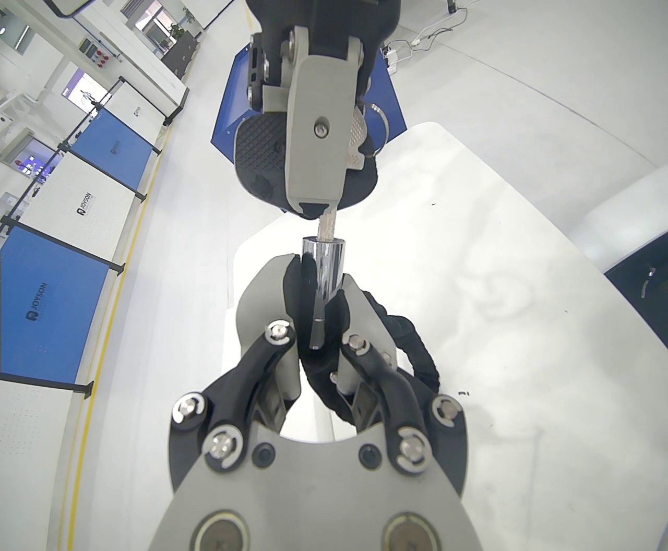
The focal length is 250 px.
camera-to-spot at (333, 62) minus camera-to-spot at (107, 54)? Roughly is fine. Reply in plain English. Something like -4.04 metres.
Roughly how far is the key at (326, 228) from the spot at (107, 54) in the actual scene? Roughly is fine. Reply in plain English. roughly 6.99 metres
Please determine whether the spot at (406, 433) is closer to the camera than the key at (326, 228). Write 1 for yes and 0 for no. 1
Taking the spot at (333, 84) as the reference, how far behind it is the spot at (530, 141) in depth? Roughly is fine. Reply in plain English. The spot at (530, 141) is 0.94 metres farther back.
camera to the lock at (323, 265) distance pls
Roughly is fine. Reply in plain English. I'd say 0.11 metres.
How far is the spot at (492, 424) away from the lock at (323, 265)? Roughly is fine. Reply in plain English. approx 0.31 metres
